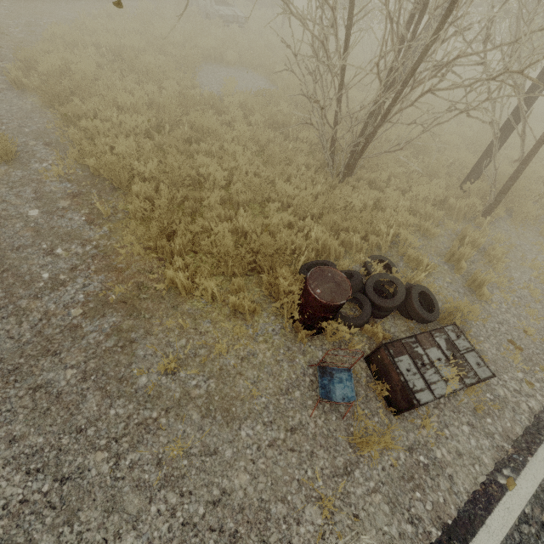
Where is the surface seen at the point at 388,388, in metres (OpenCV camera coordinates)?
(1.47, 1.48, 3.45)

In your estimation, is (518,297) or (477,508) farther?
(518,297)

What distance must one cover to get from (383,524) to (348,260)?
3362 millimetres

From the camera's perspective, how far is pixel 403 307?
4168 millimetres

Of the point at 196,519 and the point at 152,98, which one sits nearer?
the point at 196,519

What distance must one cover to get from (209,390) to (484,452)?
3395 mm

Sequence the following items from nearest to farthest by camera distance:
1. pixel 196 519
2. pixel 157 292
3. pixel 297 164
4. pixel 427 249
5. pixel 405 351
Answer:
pixel 196 519 < pixel 405 351 < pixel 157 292 < pixel 427 249 < pixel 297 164

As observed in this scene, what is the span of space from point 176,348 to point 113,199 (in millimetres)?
3347

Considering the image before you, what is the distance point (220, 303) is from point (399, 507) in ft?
10.2

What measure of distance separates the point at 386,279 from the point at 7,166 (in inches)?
282

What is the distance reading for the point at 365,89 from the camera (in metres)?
11.1

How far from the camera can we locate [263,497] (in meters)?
2.69

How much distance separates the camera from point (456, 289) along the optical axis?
16.4 feet

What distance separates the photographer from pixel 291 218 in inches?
191

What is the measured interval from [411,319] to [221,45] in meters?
12.5

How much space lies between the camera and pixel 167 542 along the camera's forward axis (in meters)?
2.38

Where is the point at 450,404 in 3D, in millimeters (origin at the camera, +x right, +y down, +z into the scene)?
(2385, 1762, 3625)

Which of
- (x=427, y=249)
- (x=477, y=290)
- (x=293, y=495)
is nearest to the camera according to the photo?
(x=293, y=495)

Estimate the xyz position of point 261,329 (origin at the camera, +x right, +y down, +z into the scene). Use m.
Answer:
(-0.15, 0.80, 3.80)

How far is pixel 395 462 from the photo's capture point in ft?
9.96

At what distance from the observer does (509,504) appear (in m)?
2.89

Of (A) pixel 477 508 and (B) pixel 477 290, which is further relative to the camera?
(B) pixel 477 290

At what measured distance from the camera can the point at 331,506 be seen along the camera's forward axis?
8.73 feet
